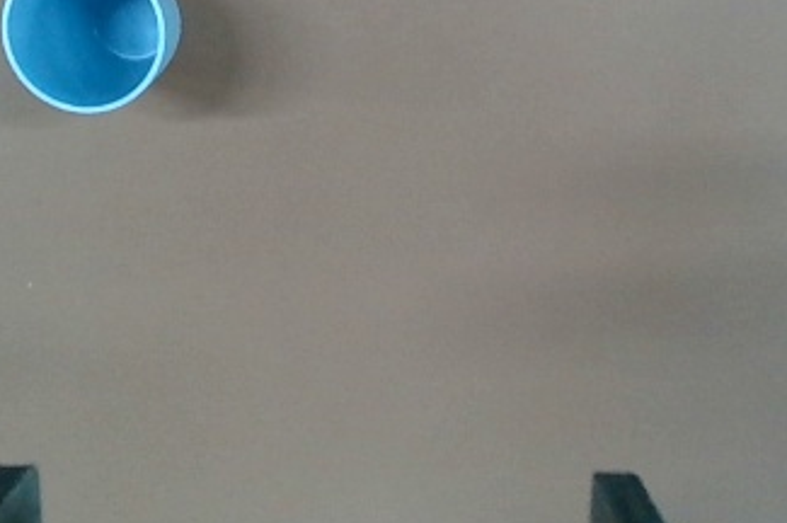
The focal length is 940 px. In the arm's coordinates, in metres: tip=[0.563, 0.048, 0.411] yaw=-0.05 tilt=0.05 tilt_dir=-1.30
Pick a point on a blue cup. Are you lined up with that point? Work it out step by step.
Blue cup: pixel (93, 23)
Where the gripper would land: (351, 144)
Error right in the image ≈ -0.149 m
Error up in the image ≈ 0.075 m
Image right, in the arm's axes = (cos(yaw), sin(yaw)) = (cos(-0.05), sin(-0.05)) = (0.999, -0.050)
Image up, in the arm's axes = (-sin(yaw), cos(yaw)) = (0.050, 0.999)
Move = error right × image right + error up × image up = -0.149 × (0.999, -0.050) + 0.075 × (0.050, 0.999) = (-0.145, 0.082) m
Target = tip + move = (0.563, 0.048) + (-0.145, 0.082) = (0.418, 0.130) m
Distance to move = √((-0.145)² + 0.082²) = 0.167 m
Lined up (within 0.02 m)? 0.167 ≥ 0.02, so no
